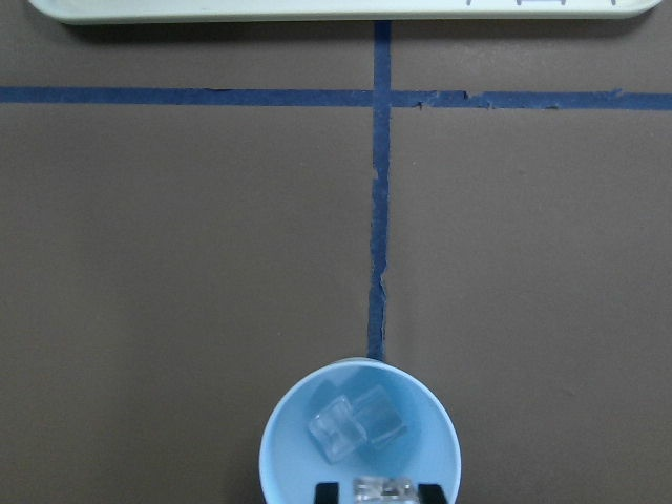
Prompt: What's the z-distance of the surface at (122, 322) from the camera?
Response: 27.5 cm.

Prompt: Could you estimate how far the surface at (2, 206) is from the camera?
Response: 28.1 cm.

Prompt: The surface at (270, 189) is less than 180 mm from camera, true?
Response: No.

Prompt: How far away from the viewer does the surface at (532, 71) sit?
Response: 27.7 cm.

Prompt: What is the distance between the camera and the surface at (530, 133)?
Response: 27.5 cm.

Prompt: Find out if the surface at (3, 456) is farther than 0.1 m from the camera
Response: Yes.

